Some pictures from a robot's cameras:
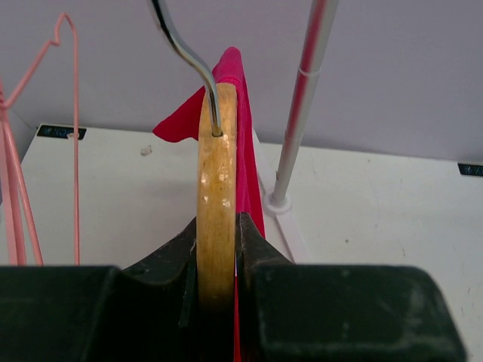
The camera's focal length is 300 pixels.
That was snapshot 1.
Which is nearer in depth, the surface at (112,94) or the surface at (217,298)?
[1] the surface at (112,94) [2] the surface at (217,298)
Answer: [2]
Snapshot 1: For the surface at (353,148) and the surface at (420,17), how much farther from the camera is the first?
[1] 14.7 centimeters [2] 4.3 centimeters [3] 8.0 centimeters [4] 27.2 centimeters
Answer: [4]
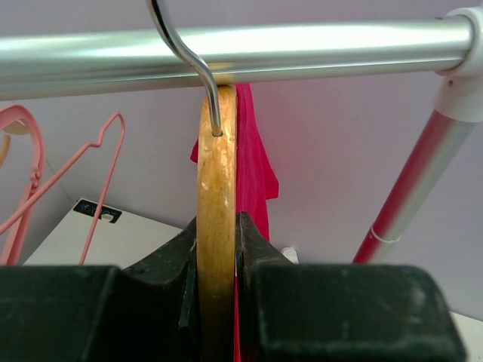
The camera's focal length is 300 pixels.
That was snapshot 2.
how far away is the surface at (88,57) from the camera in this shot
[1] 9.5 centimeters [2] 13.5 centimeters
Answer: [1]
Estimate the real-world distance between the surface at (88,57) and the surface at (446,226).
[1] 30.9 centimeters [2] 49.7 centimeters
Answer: [2]
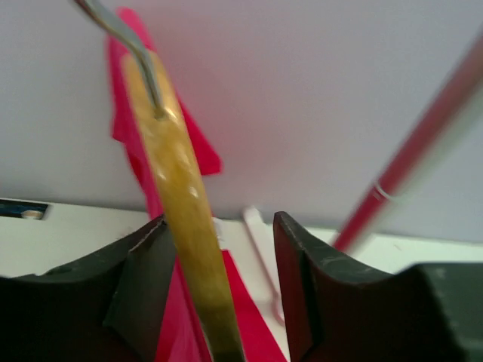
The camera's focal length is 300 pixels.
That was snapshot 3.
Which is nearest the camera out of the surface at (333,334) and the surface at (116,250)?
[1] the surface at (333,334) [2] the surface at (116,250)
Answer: [1]
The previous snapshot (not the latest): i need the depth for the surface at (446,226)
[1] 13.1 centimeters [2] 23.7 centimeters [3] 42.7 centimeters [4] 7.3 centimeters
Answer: [3]
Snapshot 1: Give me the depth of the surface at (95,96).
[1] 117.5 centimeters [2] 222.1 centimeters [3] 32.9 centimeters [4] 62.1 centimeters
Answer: [4]
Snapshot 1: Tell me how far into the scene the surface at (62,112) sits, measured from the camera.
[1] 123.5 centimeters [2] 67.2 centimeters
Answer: [2]
